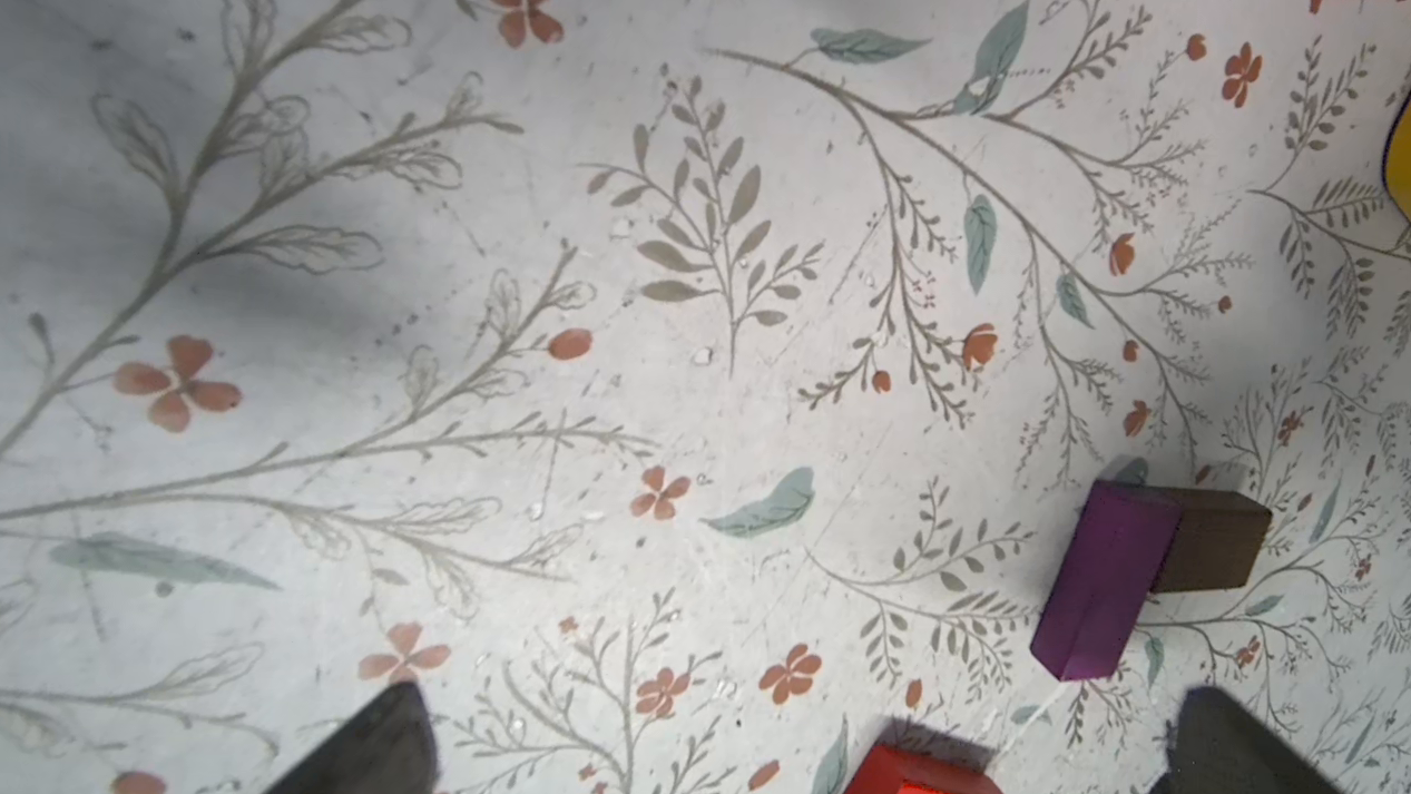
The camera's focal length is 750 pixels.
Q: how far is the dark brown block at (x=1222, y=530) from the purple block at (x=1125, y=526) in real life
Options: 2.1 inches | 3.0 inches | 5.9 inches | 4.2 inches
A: 2.1 inches
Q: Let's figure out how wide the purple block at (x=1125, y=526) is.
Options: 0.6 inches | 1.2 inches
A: 1.2 inches
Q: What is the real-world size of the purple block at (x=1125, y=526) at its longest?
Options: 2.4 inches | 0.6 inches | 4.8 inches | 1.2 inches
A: 2.4 inches
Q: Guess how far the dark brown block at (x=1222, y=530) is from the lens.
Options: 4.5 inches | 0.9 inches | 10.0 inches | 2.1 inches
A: 10.0 inches
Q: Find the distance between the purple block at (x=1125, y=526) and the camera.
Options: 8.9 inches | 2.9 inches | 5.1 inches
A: 8.9 inches
